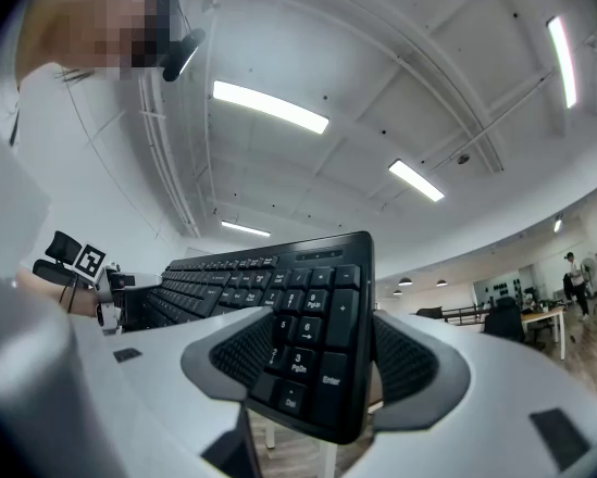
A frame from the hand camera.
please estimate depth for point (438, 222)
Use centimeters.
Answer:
I'd say 287.6 cm.
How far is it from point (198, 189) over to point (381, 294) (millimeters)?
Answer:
It's about 6704 mm.
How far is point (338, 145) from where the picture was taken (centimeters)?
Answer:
Close to 251.8 cm.
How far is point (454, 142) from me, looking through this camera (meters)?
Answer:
Estimated at 1.745 m.
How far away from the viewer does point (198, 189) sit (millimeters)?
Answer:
That's 3468 mm.
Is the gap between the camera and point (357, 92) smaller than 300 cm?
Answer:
Yes.
